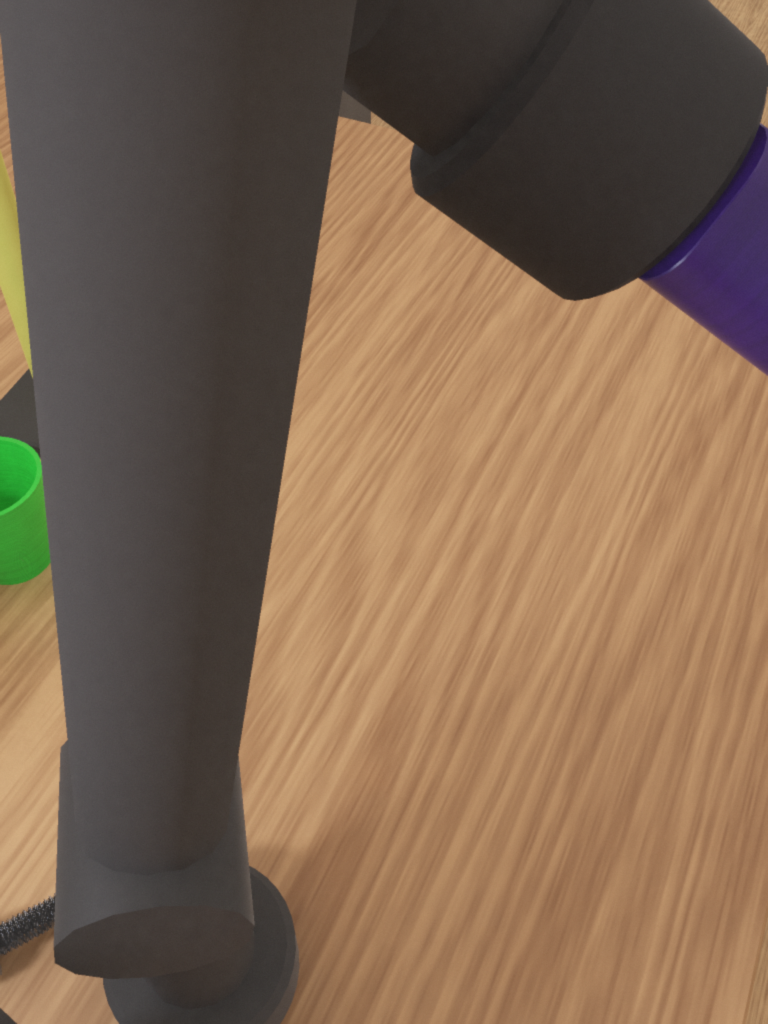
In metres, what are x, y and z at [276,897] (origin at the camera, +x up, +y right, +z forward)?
(-0.189, -0.053, 0.485)

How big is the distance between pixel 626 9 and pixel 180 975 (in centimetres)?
38.9

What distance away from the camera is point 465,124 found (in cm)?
20.9

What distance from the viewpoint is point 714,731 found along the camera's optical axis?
1.912ft

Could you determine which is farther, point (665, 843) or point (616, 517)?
point (616, 517)

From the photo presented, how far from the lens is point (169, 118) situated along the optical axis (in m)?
0.140

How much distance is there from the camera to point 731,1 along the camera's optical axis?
2.736m

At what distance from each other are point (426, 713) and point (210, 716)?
1.097ft

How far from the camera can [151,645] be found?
234 mm

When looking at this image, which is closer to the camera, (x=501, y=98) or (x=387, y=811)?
(x=501, y=98)

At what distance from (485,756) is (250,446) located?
0.413 metres

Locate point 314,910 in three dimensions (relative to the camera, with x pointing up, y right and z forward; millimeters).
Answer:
(-207, -36, 515)

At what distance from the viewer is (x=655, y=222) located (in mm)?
211

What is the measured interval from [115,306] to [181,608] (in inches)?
3.29

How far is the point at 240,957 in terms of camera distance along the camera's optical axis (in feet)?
1.451

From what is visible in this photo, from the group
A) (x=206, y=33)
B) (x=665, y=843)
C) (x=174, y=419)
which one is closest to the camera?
(x=206, y=33)

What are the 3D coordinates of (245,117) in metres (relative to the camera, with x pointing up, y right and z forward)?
(0.057, -0.020, 0.143)

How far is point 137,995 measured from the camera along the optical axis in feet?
1.493

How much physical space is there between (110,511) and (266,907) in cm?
33.9

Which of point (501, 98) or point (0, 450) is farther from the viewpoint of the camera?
point (0, 450)

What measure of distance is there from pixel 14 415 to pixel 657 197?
2.044 ft

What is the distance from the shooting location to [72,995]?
0.487 m

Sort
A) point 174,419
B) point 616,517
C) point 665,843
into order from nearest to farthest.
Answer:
1. point 174,419
2. point 665,843
3. point 616,517
